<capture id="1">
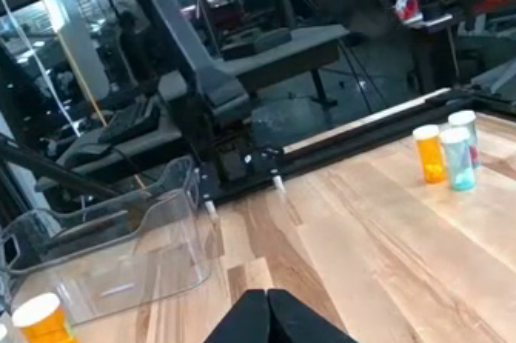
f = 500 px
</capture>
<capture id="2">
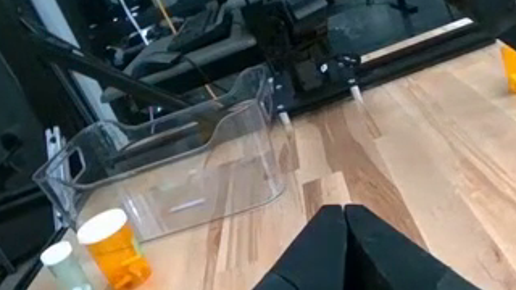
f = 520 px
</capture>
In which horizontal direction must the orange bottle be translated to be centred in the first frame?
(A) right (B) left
A
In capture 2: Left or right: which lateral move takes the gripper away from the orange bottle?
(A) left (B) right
B
